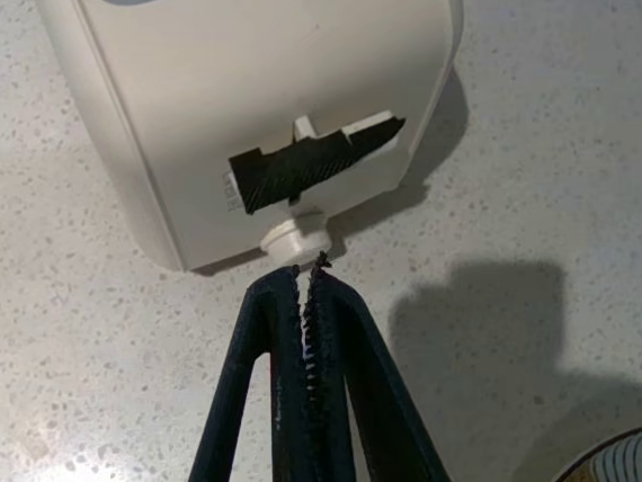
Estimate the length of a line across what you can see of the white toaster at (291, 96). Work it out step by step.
Physical size ≈ 12.3 cm
Endpoints: (74, 96), (437, 96)
Apparent size = 437 - 74 = 363 px
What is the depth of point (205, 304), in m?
0.38
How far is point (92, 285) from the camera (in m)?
0.38
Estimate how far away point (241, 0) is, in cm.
21.8
